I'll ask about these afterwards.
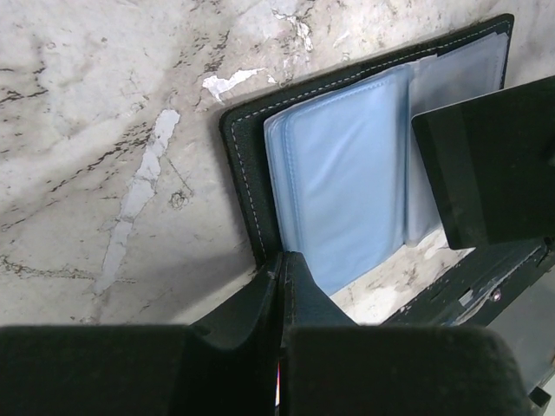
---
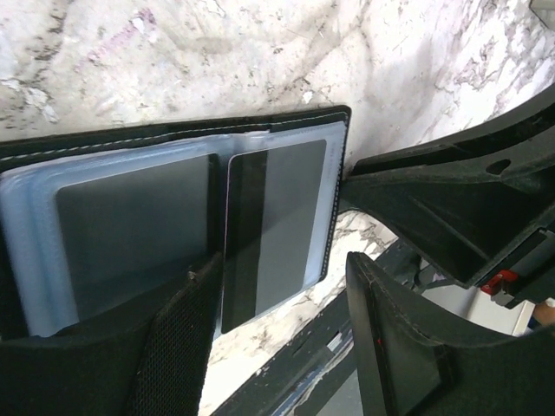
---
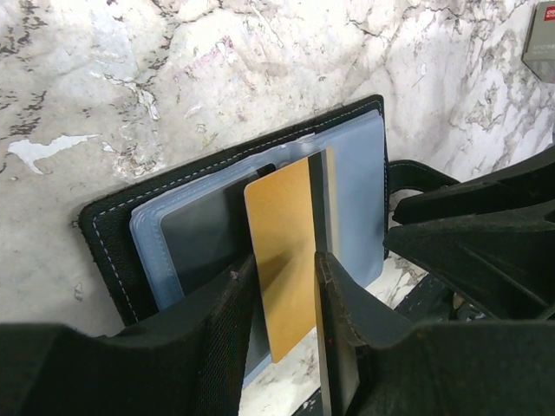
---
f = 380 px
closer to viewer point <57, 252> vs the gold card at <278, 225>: Point <57, 252>.
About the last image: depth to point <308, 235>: 16.4 centimetres.
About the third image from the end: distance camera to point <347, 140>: 14.1 centimetres.
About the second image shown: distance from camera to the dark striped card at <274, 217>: 16.4 centimetres.
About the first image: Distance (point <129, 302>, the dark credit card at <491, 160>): 15.4 centimetres.
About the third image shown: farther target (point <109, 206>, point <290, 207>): Point <290, 207>.
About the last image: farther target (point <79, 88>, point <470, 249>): Point <470, 249>.
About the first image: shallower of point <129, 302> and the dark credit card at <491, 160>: Point <129, 302>.
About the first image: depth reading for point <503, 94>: 14.1 centimetres.
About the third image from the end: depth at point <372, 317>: 22.8 centimetres.
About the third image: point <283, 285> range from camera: 15.8 centimetres.
